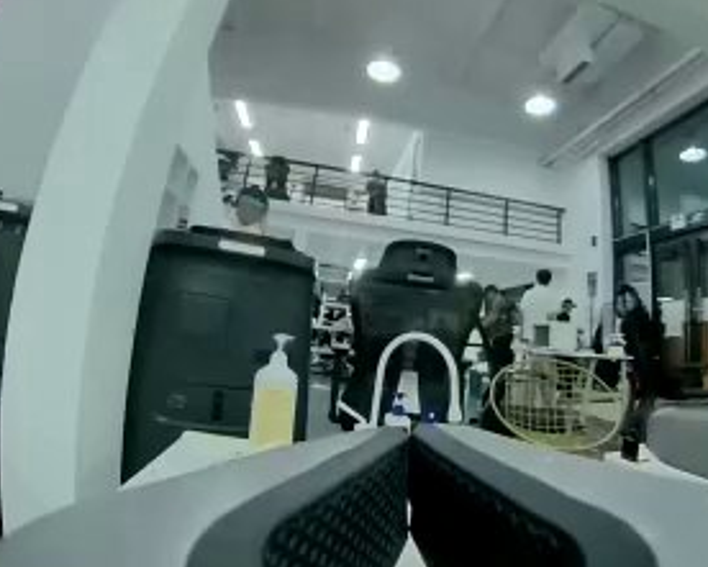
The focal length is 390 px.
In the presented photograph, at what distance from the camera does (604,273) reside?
580.3cm

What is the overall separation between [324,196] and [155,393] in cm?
555.8

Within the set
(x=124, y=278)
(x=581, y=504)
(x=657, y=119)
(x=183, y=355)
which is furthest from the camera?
(x=657, y=119)

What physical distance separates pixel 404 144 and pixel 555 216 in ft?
10.33

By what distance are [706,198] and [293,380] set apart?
19.934 feet

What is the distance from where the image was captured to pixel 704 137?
400.9 cm

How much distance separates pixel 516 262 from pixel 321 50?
4779 mm

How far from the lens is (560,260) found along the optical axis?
634.4 cm

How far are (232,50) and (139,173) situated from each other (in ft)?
17.25

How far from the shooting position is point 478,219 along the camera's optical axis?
254.50 inches

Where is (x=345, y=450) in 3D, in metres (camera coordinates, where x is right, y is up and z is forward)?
(-0.003, -0.040, 0.092)

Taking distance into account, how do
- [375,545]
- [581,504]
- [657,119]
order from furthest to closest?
[657,119]
[375,545]
[581,504]

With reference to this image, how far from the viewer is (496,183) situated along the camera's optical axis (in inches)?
257.65

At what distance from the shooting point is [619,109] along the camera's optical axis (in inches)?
191.92

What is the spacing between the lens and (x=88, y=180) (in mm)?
794

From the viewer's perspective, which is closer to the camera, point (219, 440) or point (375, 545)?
point (375, 545)

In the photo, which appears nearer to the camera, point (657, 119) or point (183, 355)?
point (183, 355)

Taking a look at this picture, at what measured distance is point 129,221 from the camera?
88.9 centimetres

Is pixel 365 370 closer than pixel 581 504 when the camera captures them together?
No

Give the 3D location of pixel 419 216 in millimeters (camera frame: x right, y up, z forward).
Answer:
(1099, 1125, 6402)

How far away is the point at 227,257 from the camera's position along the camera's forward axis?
1.11 meters

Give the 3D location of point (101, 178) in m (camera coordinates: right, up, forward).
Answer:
(-0.580, 0.222, 0.798)

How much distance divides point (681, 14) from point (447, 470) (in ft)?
7.52
